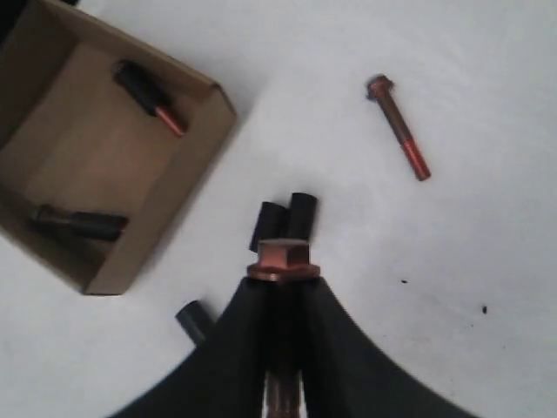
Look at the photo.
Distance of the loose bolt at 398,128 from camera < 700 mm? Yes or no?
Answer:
Yes
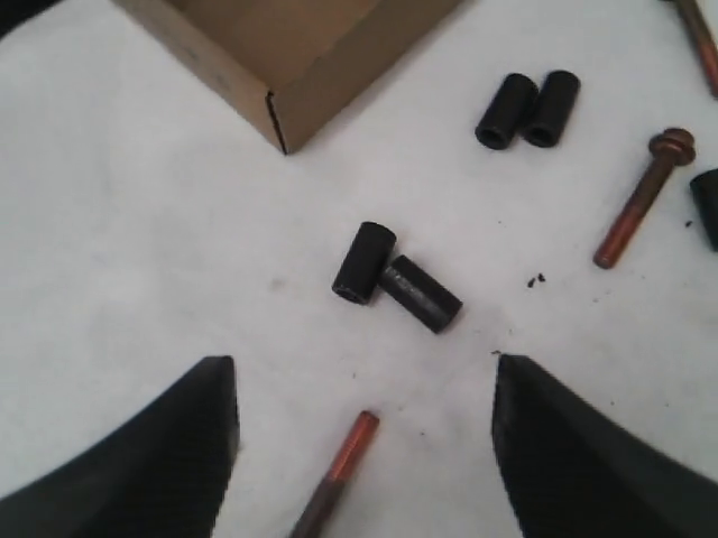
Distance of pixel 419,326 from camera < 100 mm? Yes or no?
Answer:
No
